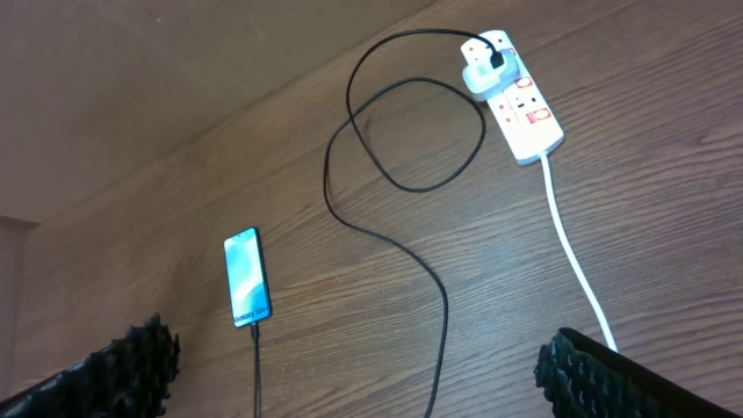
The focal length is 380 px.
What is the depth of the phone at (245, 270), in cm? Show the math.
Actual size: about 15.9 cm
Endpoints: (240, 233), (253, 323)
Apparent size = sqrt((253 - 240)^2 + (323 - 233)^2) = 91 px
Depth = focal length * actual size / apparent size = 380 * 15.9 / 91 = 66.4 cm
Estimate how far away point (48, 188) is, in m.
0.85
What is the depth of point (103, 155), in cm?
78.9
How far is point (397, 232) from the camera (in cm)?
55.3
